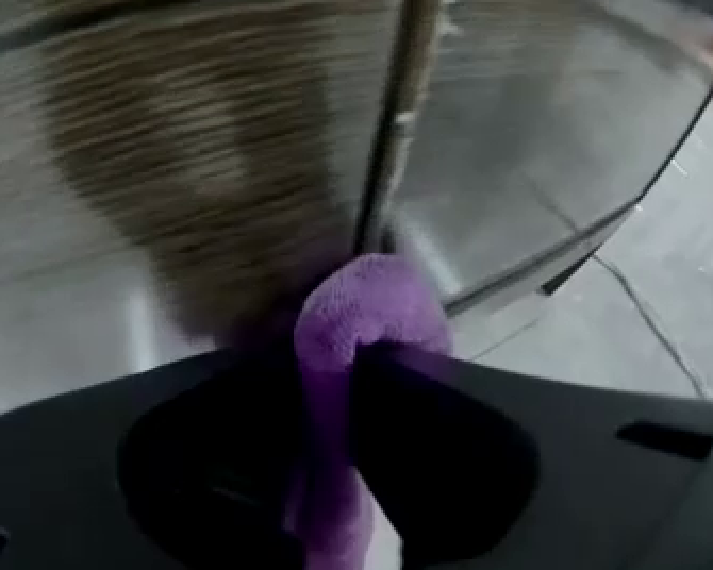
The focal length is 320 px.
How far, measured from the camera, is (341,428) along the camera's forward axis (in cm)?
10.0

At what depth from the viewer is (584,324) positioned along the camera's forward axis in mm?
460

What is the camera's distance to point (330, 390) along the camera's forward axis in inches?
3.74

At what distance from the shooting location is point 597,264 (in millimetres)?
513

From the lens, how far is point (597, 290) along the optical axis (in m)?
0.49

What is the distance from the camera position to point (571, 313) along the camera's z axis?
46.3 cm

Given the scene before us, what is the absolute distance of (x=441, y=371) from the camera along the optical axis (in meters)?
0.09

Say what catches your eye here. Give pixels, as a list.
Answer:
- purple cloth (373, 305)
- wooden cabinet door (133, 45)
